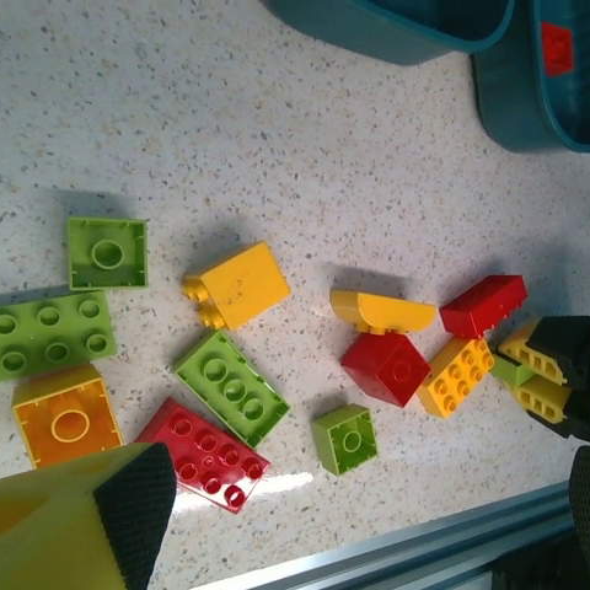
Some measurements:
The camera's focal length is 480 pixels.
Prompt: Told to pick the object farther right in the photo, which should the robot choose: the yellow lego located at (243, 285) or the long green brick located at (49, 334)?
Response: the yellow lego

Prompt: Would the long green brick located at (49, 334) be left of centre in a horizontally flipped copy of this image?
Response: no

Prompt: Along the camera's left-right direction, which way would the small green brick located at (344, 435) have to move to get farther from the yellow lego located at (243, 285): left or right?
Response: right

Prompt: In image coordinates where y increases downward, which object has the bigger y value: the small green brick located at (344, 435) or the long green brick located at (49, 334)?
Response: the small green brick

